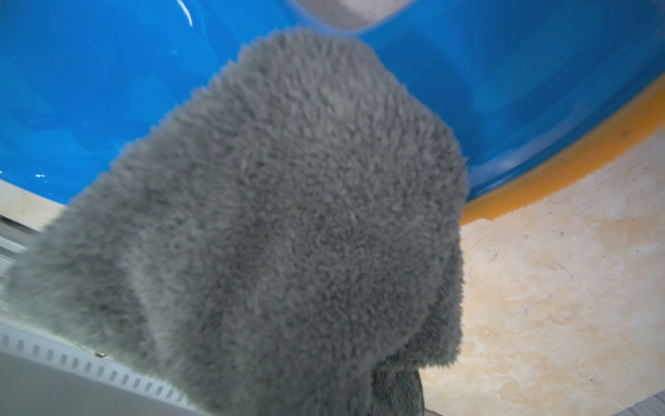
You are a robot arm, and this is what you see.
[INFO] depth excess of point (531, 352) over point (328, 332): 173 millimetres
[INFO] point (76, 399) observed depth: 241 millimetres
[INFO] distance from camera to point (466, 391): 264 millimetres
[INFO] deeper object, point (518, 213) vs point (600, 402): point (600, 402)
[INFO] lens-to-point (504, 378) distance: 255 millimetres
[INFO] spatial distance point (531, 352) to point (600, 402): 156 millimetres
